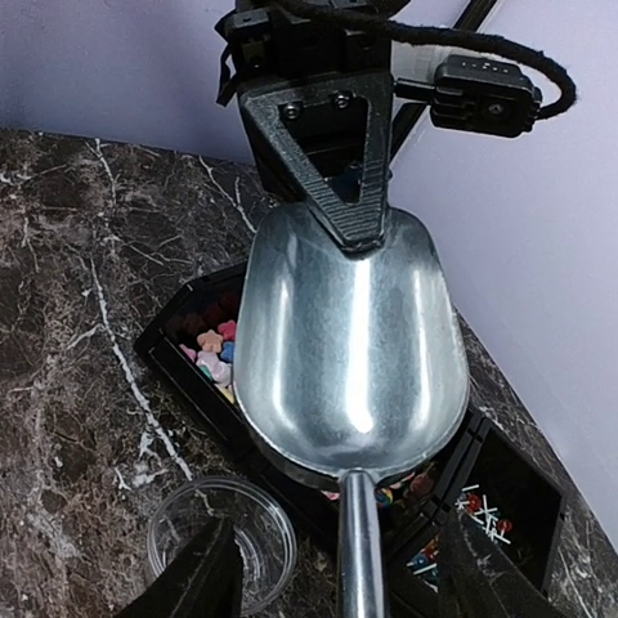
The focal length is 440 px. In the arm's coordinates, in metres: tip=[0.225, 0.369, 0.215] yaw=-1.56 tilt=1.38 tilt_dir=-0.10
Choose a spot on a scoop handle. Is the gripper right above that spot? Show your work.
Scoop handle: at (359, 540)
Where the gripper would land: (339, 534)
Gap right in the image ≈ -0.009 m (measured in the arm's xy plane; from this camera angle, the point appears right of the landing spot)
Gap up in the image ≈ -0.012 m
Image right, in the arm's axes = (cos(yaw), sin(yaw)) = (cos(-1.56), sin(-1.56)) = (0.011, -1.000)
Image up, in the arm's axes = (-sin(yaw), cos(yaw)) = (1.000, 0.011)
Move = gap right × image right + gap up × image up = -0.009 × (0.011, -1.000) + (-0.012) × (1.000, 0.011) = (-0.012, 0.009) m
Target = tip + move = (0.225, 0.369) + (-0.012, 0.009) = (0.213, 0.378) m
Length of the move = √((-0.012)² + 0.009²) = 0.015 m
Lined up (within 0.02 m)? 0.015 < 0.02, so yes
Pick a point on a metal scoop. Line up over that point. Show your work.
Metal scoop: at (352, 367)
Where the gripper would land: (339, 534)
Gap right in the image ≈ -0.004 m
Gap up in the image ≈ 0.043 m
Image right, in the arm's axes = (cos(yaw), sin(yaw)) = (cos(-1.56), sin(-1.56)) = (0.011, -1.000)
Image up, in the arm's axes = (-sin(yaw), cos(yaw)) = (1.000, 0.011)
Move = gap right × image right + gap up × image up = -0.004 × (0.011, -1.000) + 0.043 × (1.000, 0.011) = (0.043, 0.004) m
Target = tip + move = (0.225, 0.369) + (0.043, 0.004) = (0.268, 0.373) m
Length of the move = √(0.043² + 0.004²) = 0.043 m
Lined up before the move (within 0.02 m)? 0.043 ≥ 0.02, so no
